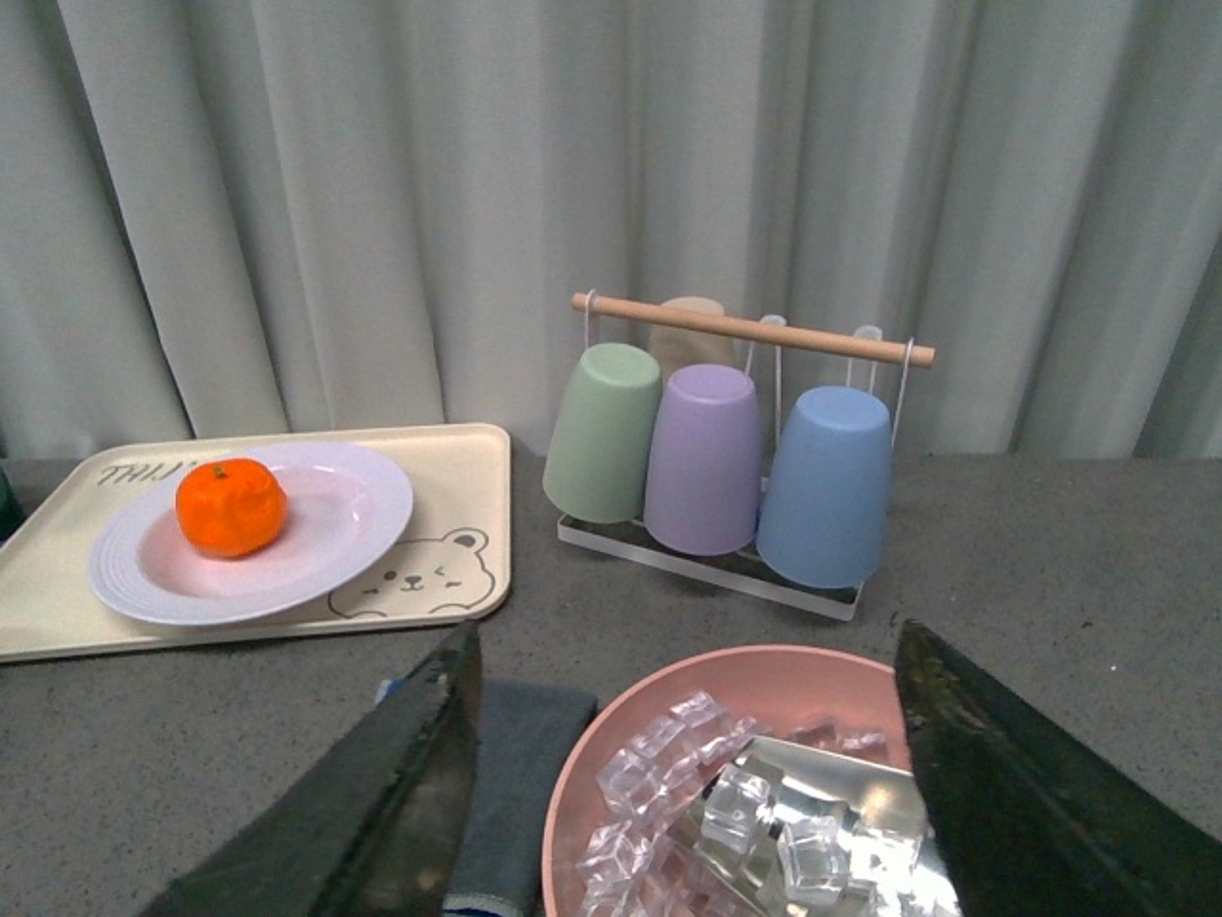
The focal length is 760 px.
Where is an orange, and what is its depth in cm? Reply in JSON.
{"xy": [231, 505], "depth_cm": 54.0}
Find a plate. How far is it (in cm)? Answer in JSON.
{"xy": [350, 495], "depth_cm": 62.5}
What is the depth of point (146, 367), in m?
0.662
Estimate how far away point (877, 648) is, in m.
0.494
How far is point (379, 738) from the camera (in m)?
0.077
